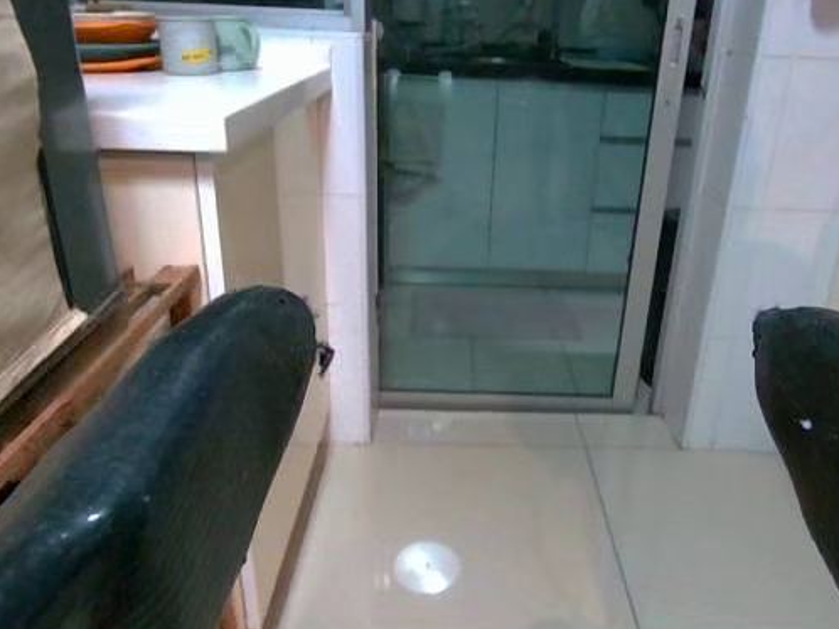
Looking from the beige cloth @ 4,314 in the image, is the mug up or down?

up

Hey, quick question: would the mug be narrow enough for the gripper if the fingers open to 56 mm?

no

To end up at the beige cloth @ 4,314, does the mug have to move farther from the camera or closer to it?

closer

